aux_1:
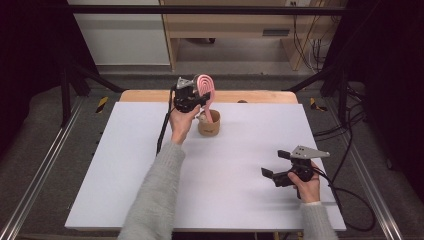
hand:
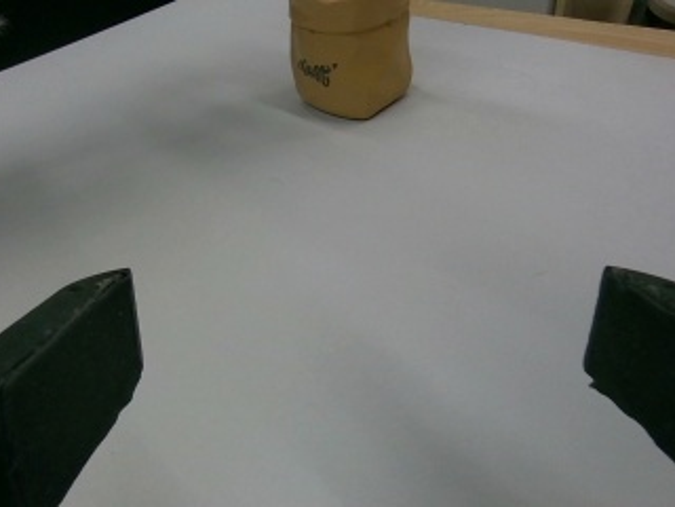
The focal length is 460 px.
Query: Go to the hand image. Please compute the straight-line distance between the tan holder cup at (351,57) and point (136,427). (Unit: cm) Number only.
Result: 23.2
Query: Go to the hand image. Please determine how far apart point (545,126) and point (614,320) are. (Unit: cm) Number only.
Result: 22.4
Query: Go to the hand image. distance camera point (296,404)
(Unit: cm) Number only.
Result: 16.9
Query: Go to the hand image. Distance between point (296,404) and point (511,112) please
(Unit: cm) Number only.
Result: 22.7
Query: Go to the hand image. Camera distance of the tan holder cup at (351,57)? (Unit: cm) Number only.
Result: 28.1
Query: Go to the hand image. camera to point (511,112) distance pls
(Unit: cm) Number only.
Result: 29.2
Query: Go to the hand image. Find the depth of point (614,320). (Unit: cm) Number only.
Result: 8.4
